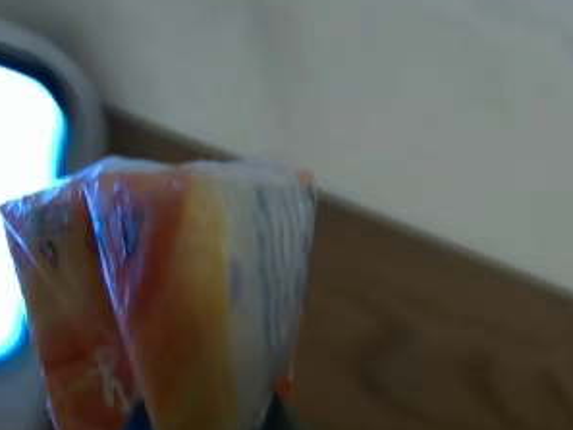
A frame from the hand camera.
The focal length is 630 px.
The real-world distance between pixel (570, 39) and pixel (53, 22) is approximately 0.186 m.
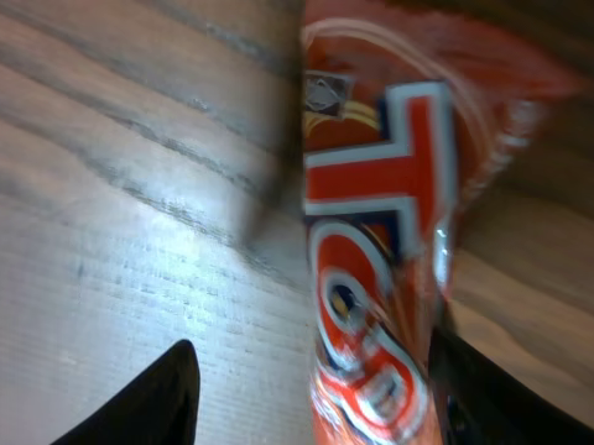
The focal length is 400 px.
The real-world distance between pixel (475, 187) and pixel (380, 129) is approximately 0.039 m.
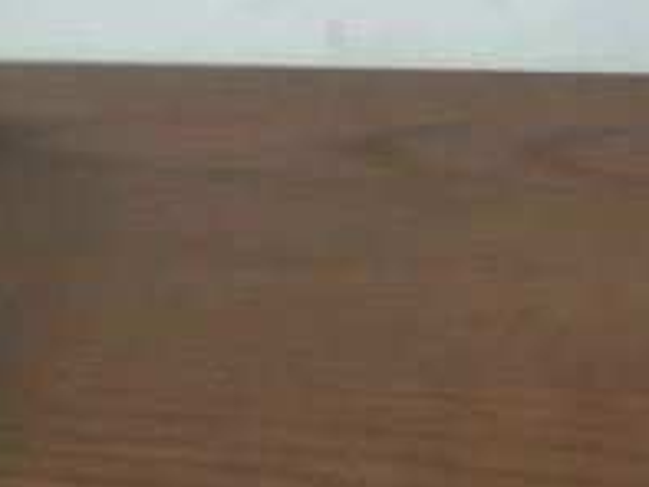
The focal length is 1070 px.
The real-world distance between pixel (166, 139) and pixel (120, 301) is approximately 0.135 m.
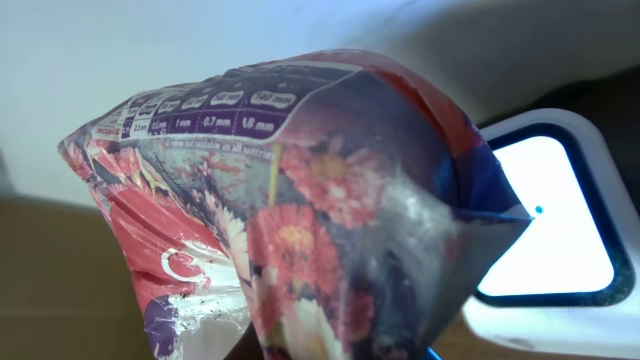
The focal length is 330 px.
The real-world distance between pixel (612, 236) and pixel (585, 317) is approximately 0.036 m.
